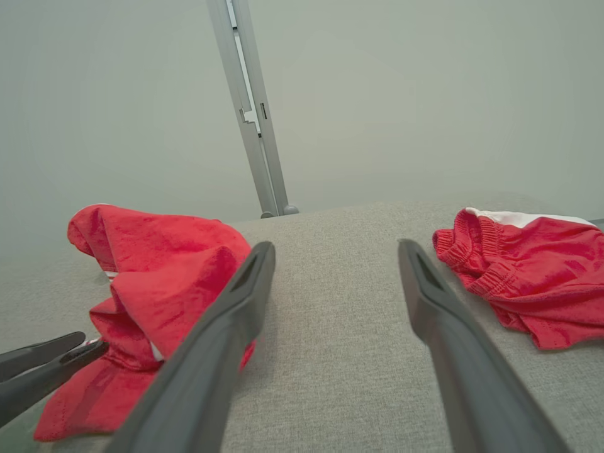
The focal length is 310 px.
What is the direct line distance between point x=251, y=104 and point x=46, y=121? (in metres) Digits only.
0.478
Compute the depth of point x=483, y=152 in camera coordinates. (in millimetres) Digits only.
740
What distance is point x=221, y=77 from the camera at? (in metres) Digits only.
0.681
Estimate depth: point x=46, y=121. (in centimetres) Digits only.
72.8
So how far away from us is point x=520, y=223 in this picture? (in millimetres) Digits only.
306
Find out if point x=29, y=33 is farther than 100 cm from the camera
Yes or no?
no
